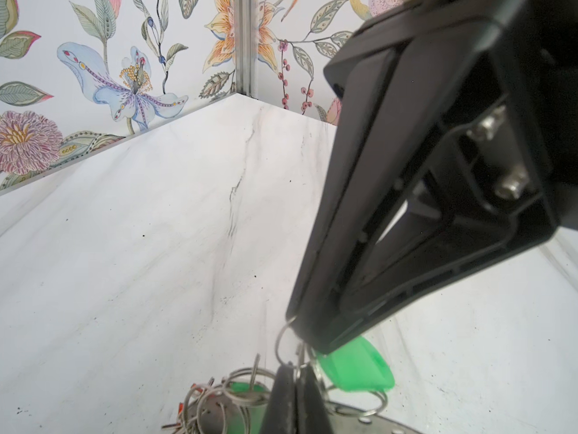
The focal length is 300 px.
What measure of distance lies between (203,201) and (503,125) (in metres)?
0.366

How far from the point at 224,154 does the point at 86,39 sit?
0.782 ft

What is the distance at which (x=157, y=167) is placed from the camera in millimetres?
444

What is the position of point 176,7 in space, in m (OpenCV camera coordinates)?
(-0.200, -0.347, 0.528)

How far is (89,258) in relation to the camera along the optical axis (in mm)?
314

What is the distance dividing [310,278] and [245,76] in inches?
29.15

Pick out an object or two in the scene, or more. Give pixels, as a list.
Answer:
- green tag (355, 368)

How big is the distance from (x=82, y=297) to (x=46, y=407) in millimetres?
89

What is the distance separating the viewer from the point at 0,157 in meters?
0.392

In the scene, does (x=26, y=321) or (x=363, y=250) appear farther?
(x=26, y=321)

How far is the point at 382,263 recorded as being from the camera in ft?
0.313

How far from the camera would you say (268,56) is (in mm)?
694

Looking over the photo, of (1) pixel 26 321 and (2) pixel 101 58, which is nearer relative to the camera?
(1) pixel 26 321

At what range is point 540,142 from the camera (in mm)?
71

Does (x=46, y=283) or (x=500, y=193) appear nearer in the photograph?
(x=500, y=193)

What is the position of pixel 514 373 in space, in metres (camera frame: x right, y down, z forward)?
(0.198, 0.129, 0.258)

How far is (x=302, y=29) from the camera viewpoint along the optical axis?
2.055ft

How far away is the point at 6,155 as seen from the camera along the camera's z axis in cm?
39.8
